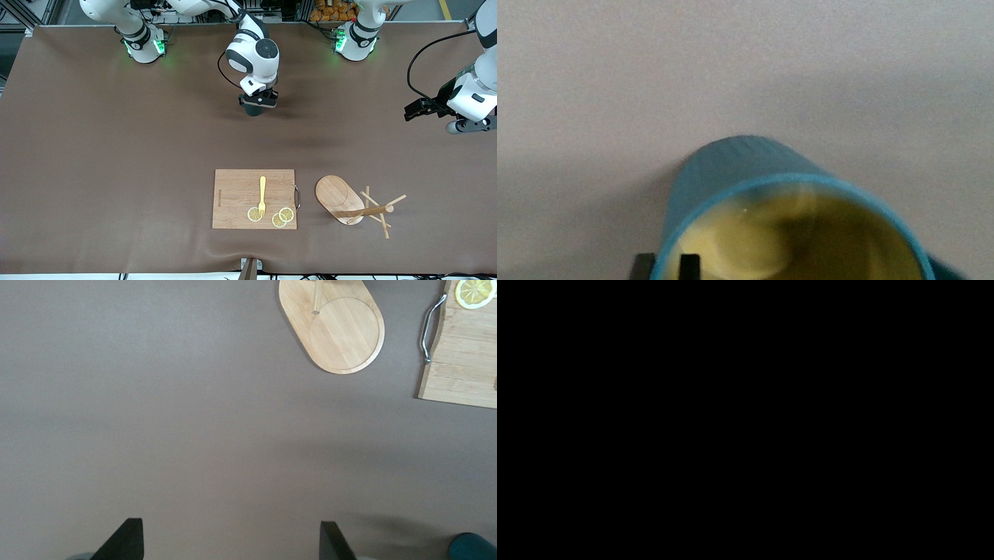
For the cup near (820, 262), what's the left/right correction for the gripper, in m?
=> 0.065 m to the right
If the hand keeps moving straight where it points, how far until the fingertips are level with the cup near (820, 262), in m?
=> 0.028 m
